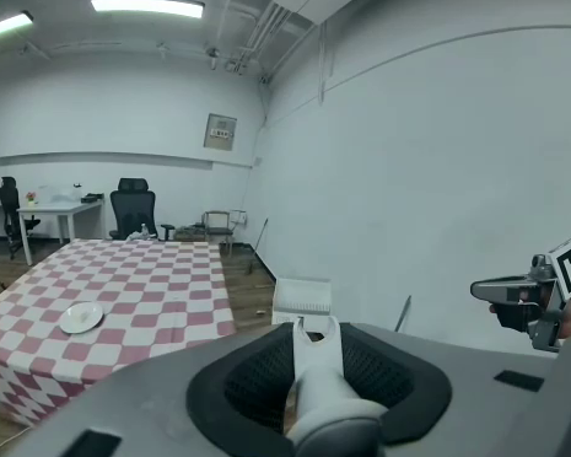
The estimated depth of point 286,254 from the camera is 2.01 m.
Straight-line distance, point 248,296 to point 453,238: 1.88 m.
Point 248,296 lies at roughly 1.95 m from the camera.
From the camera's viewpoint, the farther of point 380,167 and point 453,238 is point 380,167.
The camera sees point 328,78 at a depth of 1.46 m.
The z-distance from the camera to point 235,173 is 3.09 m.
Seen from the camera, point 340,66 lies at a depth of 1.30 m.
